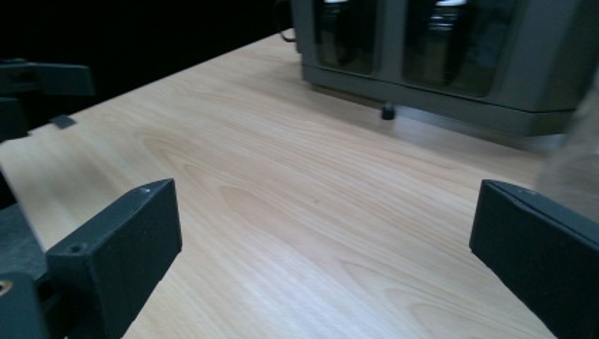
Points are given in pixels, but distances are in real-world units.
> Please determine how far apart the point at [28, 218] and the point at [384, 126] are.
They're about 334 millimeters apart.
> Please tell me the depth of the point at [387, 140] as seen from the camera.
About 294 millimeters.
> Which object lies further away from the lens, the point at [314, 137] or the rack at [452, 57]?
The point at [314, 137] is further.
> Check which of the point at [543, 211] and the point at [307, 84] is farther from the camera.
The point at [307, 84] is deeper.
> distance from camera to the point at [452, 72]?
Around 238 millimeters.
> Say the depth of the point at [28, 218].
The point at [28, 218] sits about 261 millimeters away.
